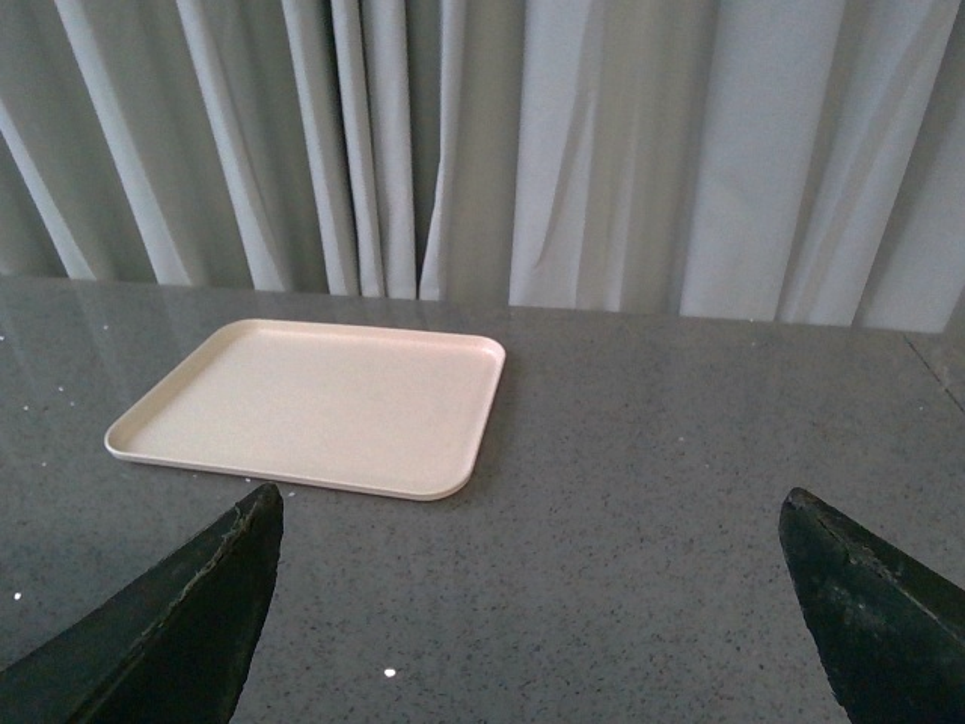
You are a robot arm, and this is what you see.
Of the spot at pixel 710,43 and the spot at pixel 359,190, the spot at pixel 710,43 is higher.
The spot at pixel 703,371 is 0.0 centimetres above the work surface.
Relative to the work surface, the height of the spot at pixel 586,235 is 10.3 centimetres.
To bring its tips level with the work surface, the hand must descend 24.0 centimetres.
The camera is 31.2 centimetres above the work surface.
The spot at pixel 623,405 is 0.0 centimetres above the work surface.
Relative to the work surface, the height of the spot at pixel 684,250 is 8.2 centimetres.
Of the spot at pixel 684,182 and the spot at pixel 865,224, the spot at pixel 684,182 is higher.
